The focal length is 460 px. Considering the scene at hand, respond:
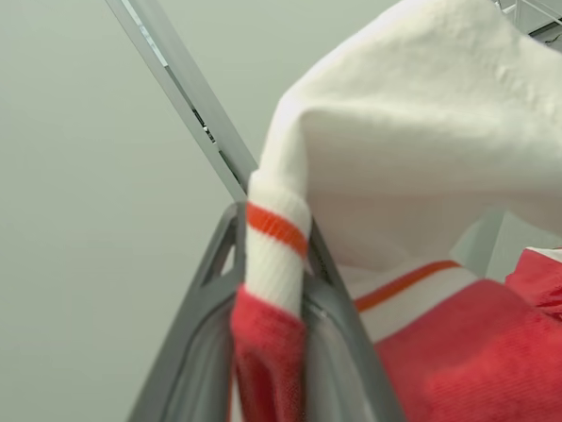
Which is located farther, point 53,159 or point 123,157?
point 123,157

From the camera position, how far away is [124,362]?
547 millimetres

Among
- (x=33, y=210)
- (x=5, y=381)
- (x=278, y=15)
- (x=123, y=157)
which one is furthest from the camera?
(x=278, y=15)

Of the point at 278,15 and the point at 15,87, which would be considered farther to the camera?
the point at 278,15

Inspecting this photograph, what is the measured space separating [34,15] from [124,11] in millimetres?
137

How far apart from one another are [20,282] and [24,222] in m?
0.067

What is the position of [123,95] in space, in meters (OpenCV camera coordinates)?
(-0.219, -0.162, 0.624)

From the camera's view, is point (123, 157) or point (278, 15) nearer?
point (123, 157)

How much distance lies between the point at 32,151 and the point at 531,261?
616 mm

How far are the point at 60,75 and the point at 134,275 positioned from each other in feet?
0.894

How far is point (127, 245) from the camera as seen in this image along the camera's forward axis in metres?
0.582

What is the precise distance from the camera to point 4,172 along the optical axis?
19.30 inches

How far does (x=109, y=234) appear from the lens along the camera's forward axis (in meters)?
0.568

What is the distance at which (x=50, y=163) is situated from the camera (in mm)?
530

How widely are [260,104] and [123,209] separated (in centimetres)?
34.7

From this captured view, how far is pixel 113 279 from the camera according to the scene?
56.0 cm

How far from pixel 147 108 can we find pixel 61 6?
174 millimetres

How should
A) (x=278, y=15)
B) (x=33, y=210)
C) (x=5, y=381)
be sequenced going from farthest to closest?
(x=278, y=15)
(x=33, y=210)
(x=5, y=381)

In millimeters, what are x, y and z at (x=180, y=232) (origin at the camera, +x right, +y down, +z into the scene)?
(-142, 31, 647)

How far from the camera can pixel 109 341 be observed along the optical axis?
21.24 inches

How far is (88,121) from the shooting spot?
1.894 feet

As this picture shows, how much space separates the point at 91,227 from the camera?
21.80 inches

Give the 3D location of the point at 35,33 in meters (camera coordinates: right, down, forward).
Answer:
(-0.310, -0.224, 0.548)
